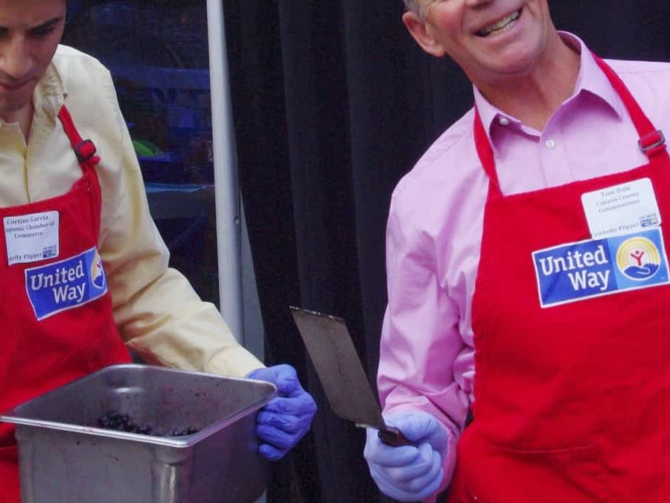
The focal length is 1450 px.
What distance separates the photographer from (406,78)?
3.21 meters

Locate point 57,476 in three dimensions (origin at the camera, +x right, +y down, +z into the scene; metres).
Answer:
(-0.40, 0.32, 2.07)

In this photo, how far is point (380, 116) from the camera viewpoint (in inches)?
125

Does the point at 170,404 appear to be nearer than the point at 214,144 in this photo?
Yes

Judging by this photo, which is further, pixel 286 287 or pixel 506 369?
pixel 286 287

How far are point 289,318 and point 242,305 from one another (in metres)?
0.12

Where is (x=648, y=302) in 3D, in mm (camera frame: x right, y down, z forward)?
(423, 69, 1951)

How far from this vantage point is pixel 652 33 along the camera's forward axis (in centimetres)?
300

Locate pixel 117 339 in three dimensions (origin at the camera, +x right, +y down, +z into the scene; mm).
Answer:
(-357, 144, 2382)

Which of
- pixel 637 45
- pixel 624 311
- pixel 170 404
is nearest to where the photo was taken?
pixel 624 311

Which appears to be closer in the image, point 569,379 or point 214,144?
point 569,379

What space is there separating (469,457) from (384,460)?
14 cm

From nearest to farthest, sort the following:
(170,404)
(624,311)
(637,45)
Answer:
(624,311), (170,404), (637,45)

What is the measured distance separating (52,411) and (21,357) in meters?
0.10

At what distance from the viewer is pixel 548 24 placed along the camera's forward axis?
2.15 metres

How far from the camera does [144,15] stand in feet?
12.7

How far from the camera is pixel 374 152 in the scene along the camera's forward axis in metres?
3.16

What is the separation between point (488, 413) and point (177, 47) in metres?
2.04

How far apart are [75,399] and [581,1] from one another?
143cm

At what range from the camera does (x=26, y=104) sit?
7.30 feet

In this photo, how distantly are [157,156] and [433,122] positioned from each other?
1.03 m

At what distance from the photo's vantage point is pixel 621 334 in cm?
195

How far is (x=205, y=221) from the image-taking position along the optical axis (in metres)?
3.93
